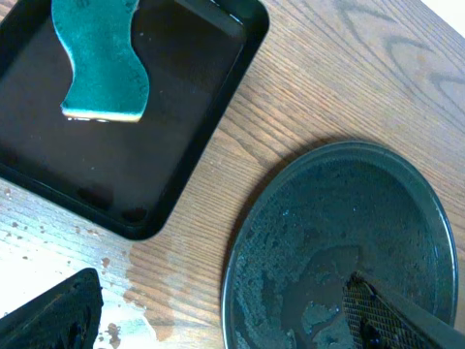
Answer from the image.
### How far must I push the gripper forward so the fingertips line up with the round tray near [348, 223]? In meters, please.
About 0.258 meters

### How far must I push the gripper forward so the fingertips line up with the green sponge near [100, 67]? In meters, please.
About 0.212 meters

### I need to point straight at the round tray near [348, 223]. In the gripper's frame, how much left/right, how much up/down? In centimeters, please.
15.7 centimeters right and 15.6 centimeters down

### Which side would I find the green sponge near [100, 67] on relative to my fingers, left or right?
Left

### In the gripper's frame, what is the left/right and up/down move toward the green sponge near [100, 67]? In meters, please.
0.106 meters left and 0.037 meters up

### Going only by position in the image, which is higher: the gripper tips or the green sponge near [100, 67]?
The green sponge near [100, 67]

